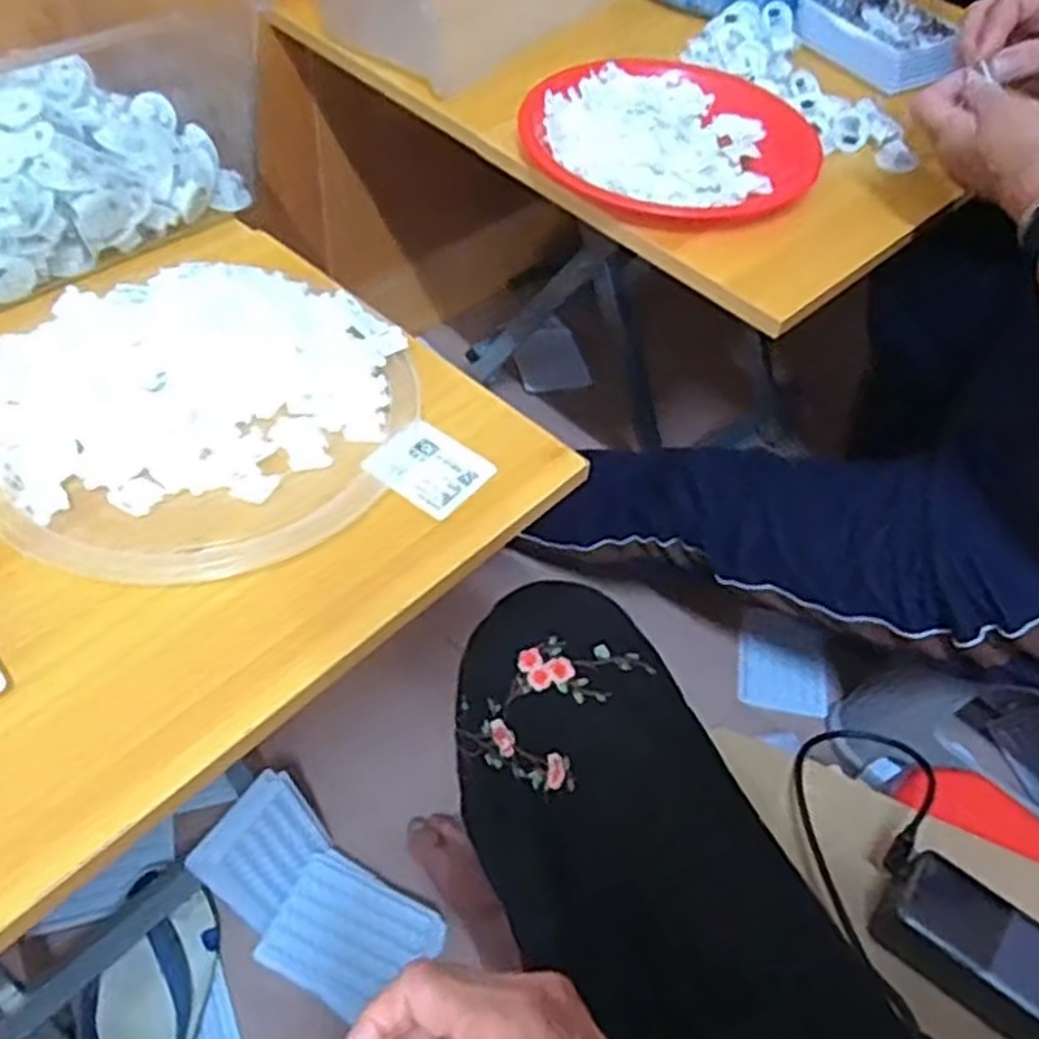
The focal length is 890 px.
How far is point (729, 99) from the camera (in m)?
0.69
